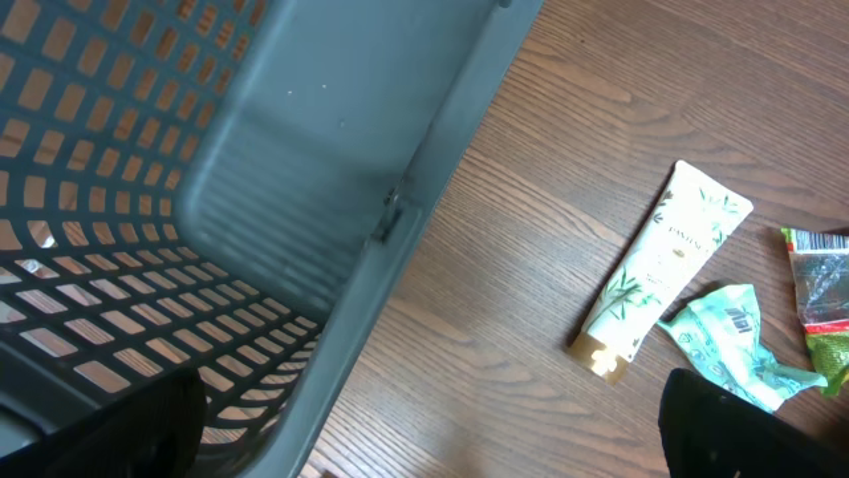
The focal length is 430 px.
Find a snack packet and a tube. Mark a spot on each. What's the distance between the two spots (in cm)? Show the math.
Snack packet: at (714, 329), depth ≈ 37.6 cm
Tube: at (699, 211), depth ≈ 39.0 cm
Offset across the image ≈ 10.5 cm
Depth offset = 39.0 − 37.6 = 1.4 cm
Total distance = √(offset across the image² + depth offset²) = √(10.5² + 1.4²) = 10.6 cm
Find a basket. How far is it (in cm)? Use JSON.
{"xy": [231, 152], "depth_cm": 46.3}
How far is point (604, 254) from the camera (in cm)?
41.7
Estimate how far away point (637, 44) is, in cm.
42.0
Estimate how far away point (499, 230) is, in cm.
43.0
